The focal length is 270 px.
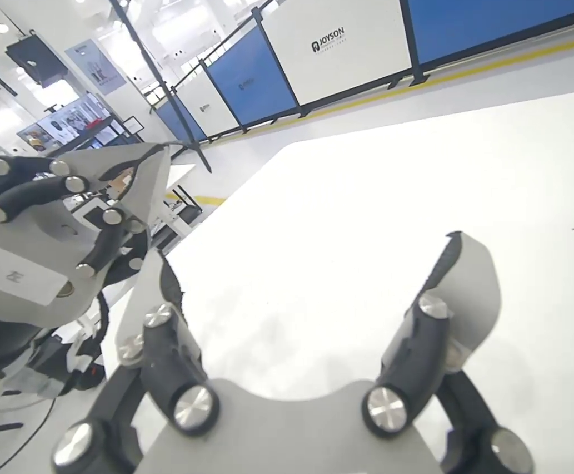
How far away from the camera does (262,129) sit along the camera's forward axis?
328.6 cm

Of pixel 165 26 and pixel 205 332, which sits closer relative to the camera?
pixel 205 332

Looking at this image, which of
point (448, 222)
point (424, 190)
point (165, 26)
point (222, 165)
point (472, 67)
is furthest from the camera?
point (165, 26)

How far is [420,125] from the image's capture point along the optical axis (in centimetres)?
40.0

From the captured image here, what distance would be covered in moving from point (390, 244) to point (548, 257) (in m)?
0.119

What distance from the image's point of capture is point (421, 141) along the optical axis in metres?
0.365

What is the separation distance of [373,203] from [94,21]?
602.7 centimetres

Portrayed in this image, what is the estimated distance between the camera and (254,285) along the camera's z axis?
325 mm

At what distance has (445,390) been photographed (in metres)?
0.070

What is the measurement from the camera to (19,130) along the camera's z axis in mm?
4008

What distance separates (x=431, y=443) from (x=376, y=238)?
0.592 ft

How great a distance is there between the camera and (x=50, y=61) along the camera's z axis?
4012mm

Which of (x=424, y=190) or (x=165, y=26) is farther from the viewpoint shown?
(x=165, y=26)

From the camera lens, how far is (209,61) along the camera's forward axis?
10.947 feet

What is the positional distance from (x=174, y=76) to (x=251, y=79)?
2.482 m

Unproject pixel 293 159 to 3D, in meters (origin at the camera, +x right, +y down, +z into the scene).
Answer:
(0.020, -0.175, 0.564)

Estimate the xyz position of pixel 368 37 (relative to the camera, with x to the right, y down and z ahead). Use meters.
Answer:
(0.686, -1.644, 2.031)

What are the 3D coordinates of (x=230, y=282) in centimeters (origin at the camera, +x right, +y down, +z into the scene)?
(-7.6, 6.3, 35.5)

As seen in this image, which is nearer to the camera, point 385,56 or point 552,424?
point 552,424

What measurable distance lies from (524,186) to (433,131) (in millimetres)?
180

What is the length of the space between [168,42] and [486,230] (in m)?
5.857

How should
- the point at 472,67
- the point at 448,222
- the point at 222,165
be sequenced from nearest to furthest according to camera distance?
the point at 448,222, the point at 472,67, the point at 222,165

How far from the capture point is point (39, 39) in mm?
3866
